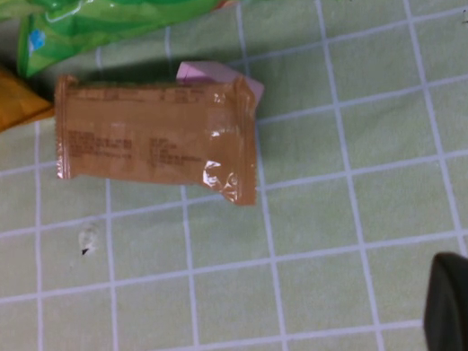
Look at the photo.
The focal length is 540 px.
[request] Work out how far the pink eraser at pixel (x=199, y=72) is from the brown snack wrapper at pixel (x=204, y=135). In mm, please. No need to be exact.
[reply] 37
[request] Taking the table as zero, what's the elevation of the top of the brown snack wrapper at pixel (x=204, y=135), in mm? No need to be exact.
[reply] 57
